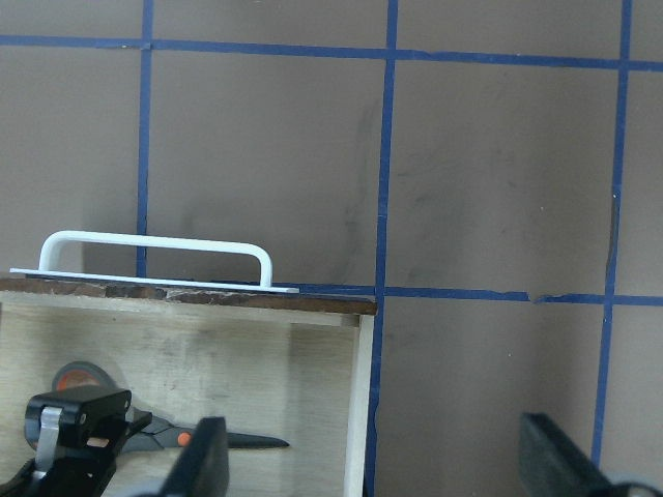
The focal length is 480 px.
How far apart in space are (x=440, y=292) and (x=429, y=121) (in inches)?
6.89

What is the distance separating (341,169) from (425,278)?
14.1 cm

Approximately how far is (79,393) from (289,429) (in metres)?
0.16

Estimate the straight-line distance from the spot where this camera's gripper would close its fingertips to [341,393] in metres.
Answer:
0.23

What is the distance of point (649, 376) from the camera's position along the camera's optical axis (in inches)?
19.83

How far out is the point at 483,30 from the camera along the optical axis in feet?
1.58

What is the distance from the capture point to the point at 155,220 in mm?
487

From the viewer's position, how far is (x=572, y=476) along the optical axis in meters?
0.11

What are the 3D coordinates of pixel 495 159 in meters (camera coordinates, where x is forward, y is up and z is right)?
(0.488, 0.087, 0.161)

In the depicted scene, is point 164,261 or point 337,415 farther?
point 164,261

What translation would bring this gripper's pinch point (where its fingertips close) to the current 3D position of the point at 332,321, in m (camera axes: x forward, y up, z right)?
(0.182, 0.006, -0.015)

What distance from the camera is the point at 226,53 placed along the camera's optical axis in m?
0.48

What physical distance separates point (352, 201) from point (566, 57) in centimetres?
26.1

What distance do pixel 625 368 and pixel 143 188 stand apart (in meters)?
0.53

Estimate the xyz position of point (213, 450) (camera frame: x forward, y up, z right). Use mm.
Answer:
(128, -55, -33)

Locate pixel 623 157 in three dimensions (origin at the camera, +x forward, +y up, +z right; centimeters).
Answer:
(49.0, 9.0, 29.3)

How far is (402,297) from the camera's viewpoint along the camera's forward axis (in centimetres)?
49.5

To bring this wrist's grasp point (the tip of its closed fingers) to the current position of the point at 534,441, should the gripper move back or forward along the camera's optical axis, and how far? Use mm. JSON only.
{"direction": "back", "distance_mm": 25}

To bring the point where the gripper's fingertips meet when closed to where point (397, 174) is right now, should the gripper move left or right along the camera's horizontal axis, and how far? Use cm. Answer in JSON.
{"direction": "right", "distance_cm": 5.0}

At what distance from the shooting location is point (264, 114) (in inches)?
18.99

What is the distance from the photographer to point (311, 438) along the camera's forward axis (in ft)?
1.25

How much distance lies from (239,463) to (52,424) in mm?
149

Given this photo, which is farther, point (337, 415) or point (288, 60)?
point (288, 60)

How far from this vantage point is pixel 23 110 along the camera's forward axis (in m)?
0.48

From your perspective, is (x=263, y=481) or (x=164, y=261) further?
(x=164, y=261)
